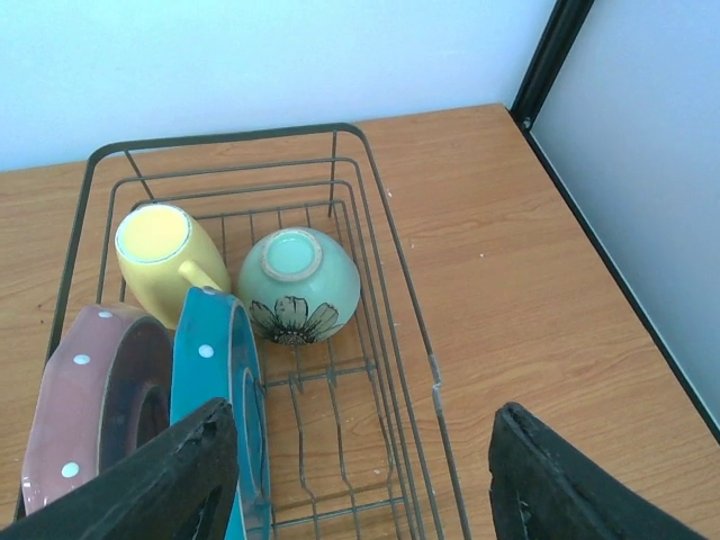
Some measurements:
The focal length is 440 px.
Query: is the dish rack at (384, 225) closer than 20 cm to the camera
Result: No
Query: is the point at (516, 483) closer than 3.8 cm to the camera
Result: No
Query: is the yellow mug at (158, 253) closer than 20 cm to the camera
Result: No
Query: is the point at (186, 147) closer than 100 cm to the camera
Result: Yes
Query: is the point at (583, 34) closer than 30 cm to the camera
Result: No
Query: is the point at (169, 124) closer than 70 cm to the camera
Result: Yes
